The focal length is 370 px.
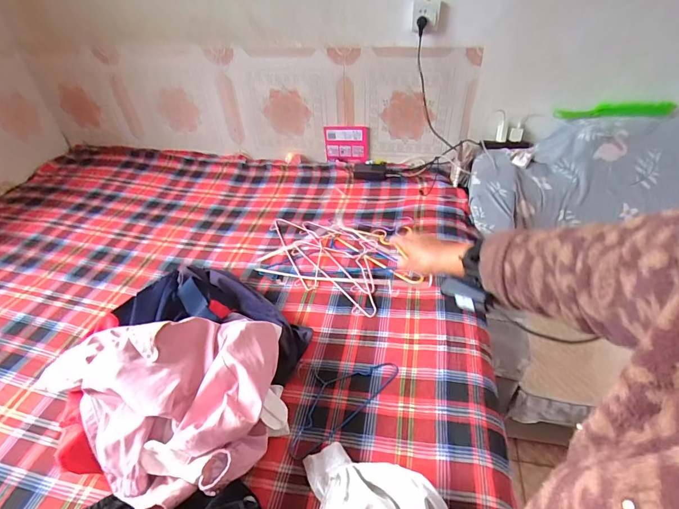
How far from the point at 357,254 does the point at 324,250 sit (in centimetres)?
10.2

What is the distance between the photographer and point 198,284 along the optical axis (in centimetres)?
94.6

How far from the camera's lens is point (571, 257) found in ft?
1.265

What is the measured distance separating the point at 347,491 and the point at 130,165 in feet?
5.093

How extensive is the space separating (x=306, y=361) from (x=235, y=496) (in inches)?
12.60

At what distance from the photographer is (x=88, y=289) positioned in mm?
1072

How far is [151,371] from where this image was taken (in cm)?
66.9

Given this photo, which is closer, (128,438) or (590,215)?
(128,438)

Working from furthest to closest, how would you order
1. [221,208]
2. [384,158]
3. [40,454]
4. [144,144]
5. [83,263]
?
[144,144] > [384,158] > [221,208] > [83,263] > [40,454]

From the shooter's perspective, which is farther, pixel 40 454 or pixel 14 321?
pixel 14 321

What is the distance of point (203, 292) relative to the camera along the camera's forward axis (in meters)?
0.924

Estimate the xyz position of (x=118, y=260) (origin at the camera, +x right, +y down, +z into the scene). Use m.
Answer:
(-0.690, 0.018, 1.168)

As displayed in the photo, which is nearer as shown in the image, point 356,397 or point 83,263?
point 356,397

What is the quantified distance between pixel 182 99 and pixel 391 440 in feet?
4.791

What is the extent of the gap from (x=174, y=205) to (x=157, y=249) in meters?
0.276

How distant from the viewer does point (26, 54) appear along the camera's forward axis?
1.474 metres

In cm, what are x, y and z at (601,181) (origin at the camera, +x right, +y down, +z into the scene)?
(84.2, -23.5, 120.2)

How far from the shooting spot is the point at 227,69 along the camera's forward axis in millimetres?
1415

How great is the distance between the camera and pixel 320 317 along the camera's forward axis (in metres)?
0.957

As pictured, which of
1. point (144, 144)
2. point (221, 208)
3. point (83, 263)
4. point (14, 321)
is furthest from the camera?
point (144, 144)

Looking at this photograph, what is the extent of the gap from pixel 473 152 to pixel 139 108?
1.381 meters

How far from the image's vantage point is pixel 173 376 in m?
0.672

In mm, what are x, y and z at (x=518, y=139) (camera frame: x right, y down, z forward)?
(656, -422, 1375)
